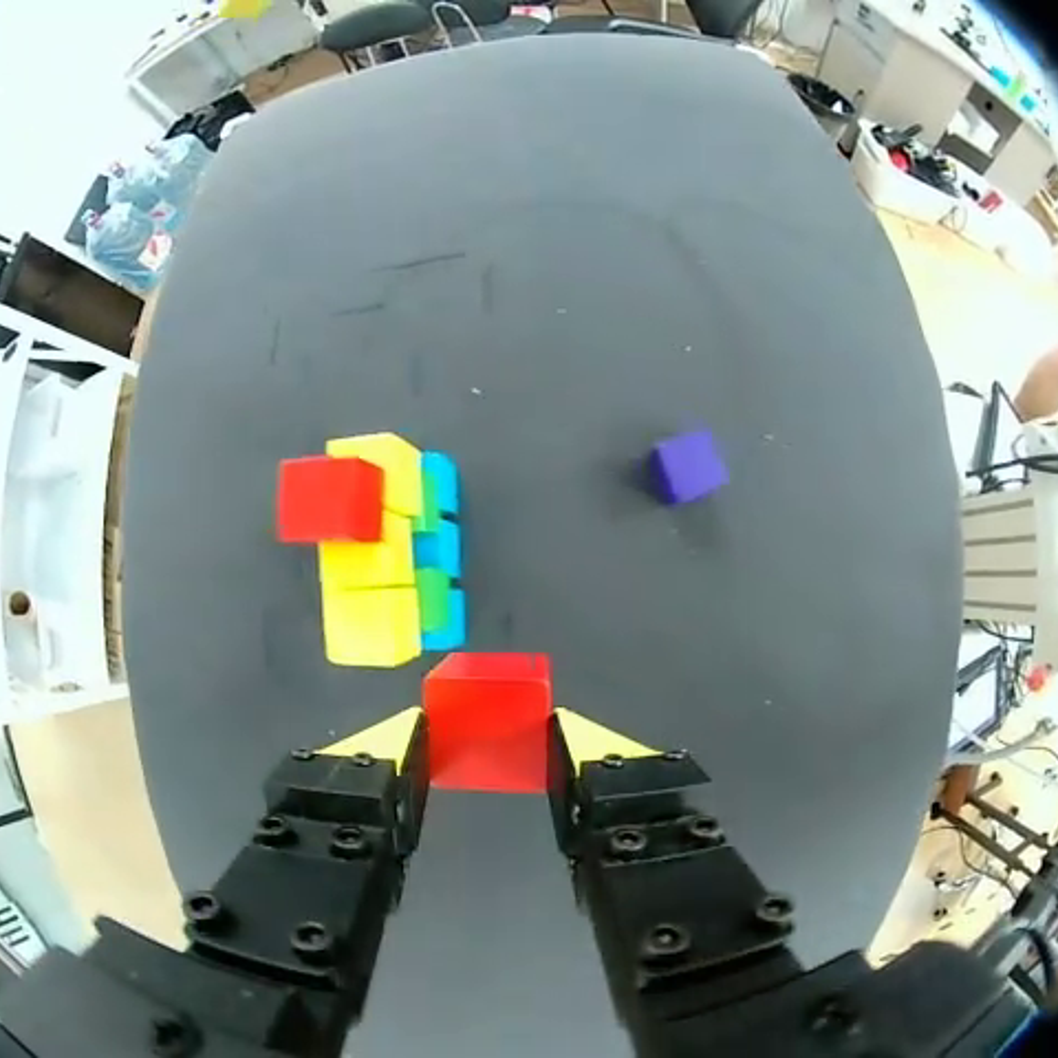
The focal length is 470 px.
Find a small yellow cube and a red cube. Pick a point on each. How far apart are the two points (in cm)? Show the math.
Small yellow cube: pixel (380, 563), depth ≈ 17.9 cm
Red cube: pixel (329, 494), depth ≈ 15.2 cm
Gap across the image ≈ 2.7 cm
Depth gap = 17.9 − 15.2 = 2.7 cm
Distance = √(gap across the image² + depth gap²) = √(2.7² + 2.7²) = 3.8 cm
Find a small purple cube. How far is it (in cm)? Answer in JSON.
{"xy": [688, 468], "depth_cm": 21.3}
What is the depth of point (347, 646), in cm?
17.8
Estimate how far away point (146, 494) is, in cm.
31.8
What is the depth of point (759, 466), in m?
0.232
